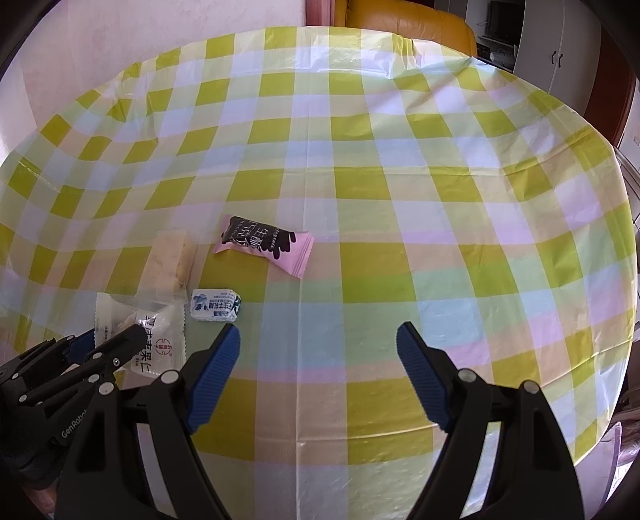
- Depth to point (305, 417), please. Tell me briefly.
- I'd say 5.1 in.
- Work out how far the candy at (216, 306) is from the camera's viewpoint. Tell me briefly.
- 6.2 in from the camera.
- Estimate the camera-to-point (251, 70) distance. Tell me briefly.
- Close to 12.5 in.
